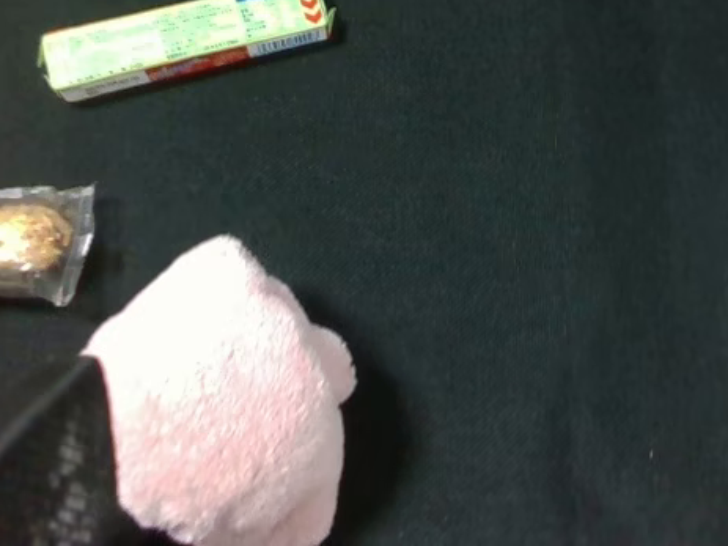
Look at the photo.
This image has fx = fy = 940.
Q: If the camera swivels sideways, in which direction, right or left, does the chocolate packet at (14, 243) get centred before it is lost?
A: left
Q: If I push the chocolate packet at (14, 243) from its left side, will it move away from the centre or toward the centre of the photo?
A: toward the centre
